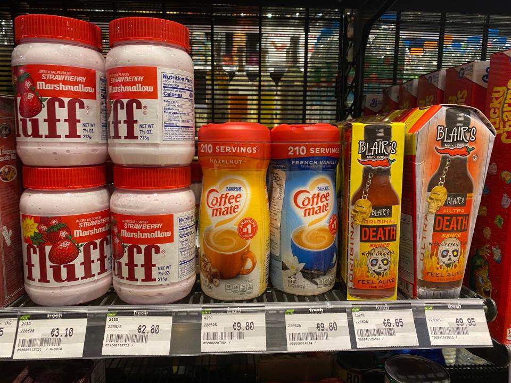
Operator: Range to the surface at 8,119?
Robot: 0.520 metres.
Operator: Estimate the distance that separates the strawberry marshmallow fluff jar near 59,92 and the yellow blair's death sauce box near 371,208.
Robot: Close to 0.336 metres.
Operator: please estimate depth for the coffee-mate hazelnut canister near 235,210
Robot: Roughly 0.517 metres.
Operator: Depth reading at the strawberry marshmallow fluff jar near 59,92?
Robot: Close to 0.482 metres.
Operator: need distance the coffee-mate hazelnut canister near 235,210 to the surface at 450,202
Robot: Roughly 0.229 metres in a straight line.
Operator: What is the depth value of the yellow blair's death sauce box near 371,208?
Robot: I'd say 0.512 metres.
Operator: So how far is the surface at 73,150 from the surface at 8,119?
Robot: It comes to 0.091 metres.
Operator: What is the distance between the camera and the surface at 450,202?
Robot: Looks like 0.521 metres.
